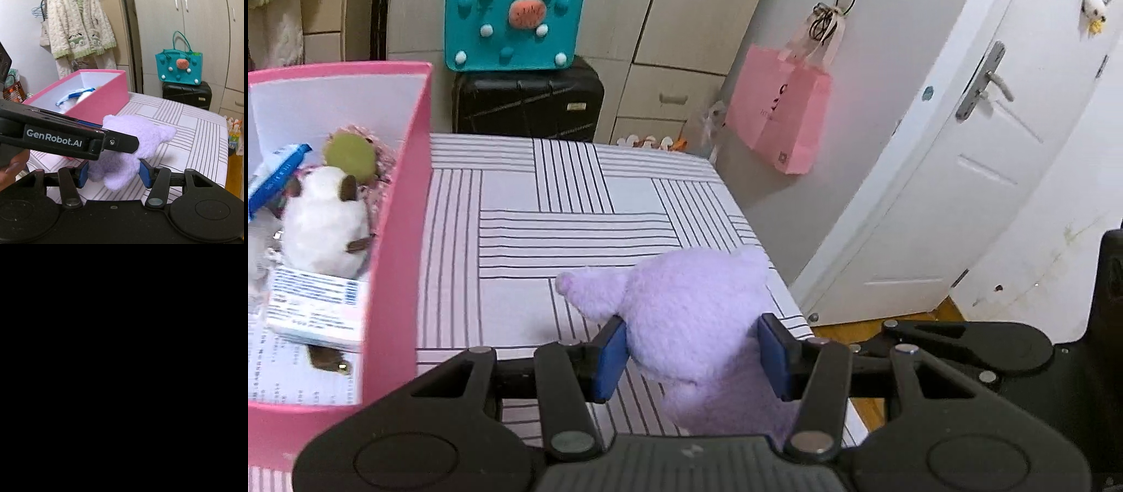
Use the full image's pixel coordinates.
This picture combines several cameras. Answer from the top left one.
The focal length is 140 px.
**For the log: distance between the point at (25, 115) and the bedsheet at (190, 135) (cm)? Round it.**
They're about 34 centimetres apart.

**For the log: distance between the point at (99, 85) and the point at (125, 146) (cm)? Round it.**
They're about 39 centimetres apart.

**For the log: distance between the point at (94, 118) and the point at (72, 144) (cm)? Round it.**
They're about 25 centimetres apart.

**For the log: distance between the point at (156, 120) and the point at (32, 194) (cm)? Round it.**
They're about 35 centimetres apart.

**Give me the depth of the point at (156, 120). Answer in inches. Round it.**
Looks like 15 inches.

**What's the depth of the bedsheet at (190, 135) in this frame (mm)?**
About 313 millimetres.

